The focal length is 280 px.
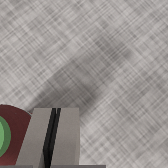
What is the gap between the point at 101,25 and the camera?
313 mm

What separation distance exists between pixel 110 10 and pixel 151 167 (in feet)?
0.568

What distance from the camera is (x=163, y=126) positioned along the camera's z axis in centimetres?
29.0

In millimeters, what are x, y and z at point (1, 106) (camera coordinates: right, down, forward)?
(-57, 16, 200)

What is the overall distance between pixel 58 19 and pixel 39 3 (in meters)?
0.028

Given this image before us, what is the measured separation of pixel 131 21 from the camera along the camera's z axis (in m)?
0.312

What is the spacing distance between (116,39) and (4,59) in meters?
0.123

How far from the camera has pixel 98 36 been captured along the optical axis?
310mm

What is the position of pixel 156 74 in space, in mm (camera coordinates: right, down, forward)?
(77, -11, 300)

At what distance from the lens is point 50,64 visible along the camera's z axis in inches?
12.08

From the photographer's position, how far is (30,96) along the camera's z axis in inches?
11.86

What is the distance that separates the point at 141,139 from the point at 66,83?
0.097 metres

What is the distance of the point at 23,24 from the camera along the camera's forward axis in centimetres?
31.6

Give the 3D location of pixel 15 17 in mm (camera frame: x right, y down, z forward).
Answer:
(-76, -74, 318)

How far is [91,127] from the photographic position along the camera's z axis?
293 millimetres

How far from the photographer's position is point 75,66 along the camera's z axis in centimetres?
30.5
